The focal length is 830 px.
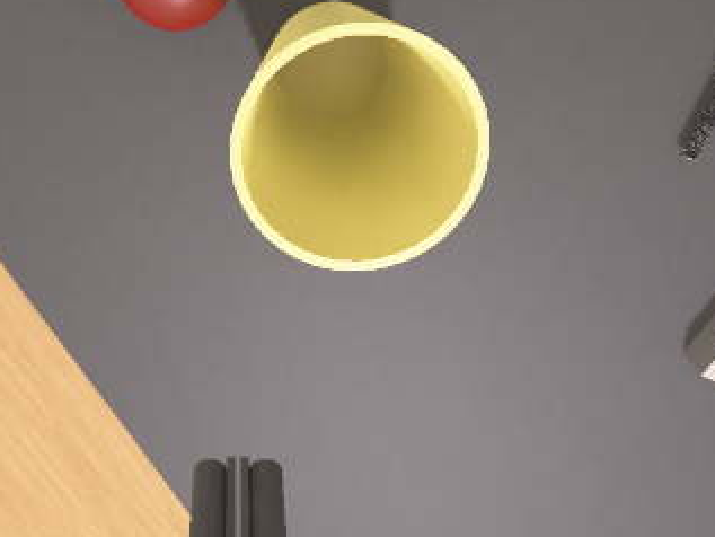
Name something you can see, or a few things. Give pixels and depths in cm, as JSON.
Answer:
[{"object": "cup", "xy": [357, 141], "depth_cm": 30.7}]

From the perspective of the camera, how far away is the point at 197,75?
0.317m

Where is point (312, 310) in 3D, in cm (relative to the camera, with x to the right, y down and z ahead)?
(-2.0, 1.8, 36.7)

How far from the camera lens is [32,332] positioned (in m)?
1.268

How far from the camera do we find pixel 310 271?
14.12 inches

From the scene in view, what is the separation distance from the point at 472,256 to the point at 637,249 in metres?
0.068

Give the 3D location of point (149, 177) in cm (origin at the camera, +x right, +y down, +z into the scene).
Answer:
(-8.5, -3.7, 33.3)

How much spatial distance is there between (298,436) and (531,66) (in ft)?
0.637

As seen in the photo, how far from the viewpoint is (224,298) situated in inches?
14.19

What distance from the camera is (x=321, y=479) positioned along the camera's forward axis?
40.8 centimetres

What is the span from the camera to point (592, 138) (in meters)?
0.345

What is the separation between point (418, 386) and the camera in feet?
1.276

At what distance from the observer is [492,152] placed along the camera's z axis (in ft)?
1.126
